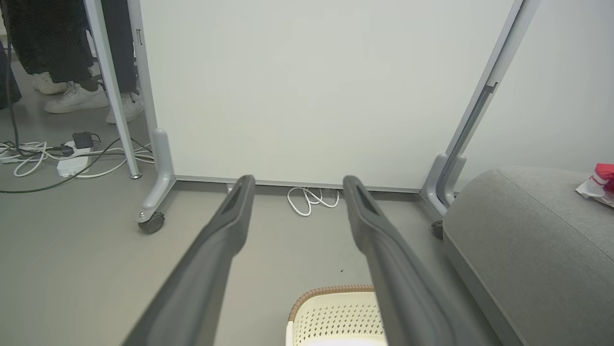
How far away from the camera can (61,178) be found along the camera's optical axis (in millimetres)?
809

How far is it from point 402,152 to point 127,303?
87.1cm

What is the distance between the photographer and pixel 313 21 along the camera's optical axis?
592 millimetres

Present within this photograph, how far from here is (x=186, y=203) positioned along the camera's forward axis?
78.8cm

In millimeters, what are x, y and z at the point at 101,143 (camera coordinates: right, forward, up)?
(-943, 1048, 99)

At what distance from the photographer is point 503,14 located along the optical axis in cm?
61.5

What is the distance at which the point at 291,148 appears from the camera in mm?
774

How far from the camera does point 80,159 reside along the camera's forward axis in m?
0.89

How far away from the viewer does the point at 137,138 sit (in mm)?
1139

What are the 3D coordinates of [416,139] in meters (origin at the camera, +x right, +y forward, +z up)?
(0.376, 0.799, 0.087)

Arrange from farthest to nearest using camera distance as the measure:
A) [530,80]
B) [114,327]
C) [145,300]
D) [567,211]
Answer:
[530,80]
[145,300]
[114,327]
[567,211]

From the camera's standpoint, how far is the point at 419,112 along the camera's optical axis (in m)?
0.75

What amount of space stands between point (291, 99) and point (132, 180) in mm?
679

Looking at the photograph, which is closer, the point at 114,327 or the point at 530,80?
the point at 114,327

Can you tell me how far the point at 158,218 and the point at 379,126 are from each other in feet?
2.39

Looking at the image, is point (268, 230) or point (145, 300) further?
point (268, 230)

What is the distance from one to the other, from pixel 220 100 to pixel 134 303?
54.0 cm

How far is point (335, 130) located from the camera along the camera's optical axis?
75.4 cm

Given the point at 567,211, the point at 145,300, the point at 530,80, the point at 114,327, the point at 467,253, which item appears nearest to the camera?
the point at 567,211

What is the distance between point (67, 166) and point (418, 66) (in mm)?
1265

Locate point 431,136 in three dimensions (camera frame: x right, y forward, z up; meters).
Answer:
(0.427, 0.798, 0.097)

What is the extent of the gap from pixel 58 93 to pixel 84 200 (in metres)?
1.19

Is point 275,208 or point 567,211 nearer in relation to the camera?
point 567,211
